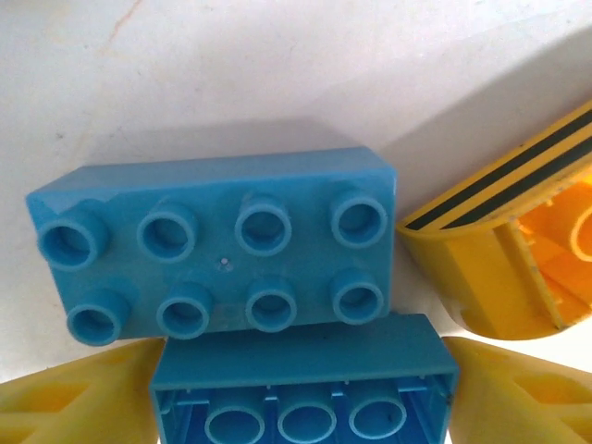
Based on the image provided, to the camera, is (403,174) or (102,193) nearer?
(102,193)

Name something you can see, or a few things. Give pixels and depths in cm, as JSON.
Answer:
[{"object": "blue lego", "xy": [305, 355], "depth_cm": 7.8}, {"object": "curved yellow lego", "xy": [504, 268], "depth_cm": 7.0}]

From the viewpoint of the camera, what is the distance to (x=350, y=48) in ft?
0.236

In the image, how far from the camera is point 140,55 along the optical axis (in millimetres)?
70

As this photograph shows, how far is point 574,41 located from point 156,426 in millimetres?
124

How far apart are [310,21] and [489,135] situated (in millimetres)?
46

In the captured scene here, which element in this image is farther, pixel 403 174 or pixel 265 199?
pixel 403 174

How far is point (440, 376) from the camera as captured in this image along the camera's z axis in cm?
8.1

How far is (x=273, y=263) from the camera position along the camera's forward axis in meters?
0.067

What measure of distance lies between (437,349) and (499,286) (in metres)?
0.019

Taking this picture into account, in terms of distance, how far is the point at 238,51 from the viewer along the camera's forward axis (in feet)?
0.232

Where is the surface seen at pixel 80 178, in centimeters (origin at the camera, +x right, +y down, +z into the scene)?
(-4.0, -0.8, 6.7)

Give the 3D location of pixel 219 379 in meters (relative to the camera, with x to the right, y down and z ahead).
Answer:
(-0.015, 0.032, 0.073)

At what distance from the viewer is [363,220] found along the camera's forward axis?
65mm

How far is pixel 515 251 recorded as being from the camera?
67 mm

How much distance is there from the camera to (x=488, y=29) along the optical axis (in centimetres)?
7.2

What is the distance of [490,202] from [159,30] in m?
0.071
